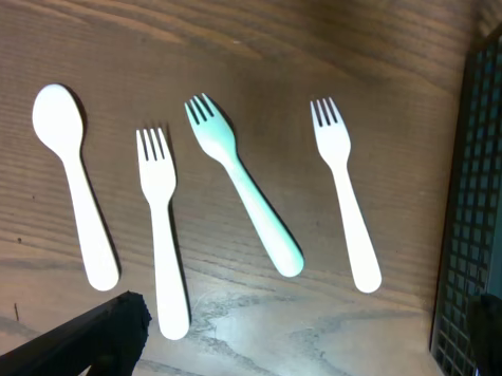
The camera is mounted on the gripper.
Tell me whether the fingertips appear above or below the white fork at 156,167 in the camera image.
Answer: Below.
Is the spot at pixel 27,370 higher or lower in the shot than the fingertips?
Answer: Lower.
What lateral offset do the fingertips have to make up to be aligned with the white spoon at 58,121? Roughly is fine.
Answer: Left by 18 centimeters.
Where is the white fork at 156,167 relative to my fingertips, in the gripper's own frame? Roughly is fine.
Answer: Left by 11 centimeters, down by 3 centimeters, forward by 17 centimeters.
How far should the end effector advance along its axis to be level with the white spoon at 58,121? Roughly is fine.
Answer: 18 centimeters.
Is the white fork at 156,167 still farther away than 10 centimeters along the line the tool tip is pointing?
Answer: Yep.
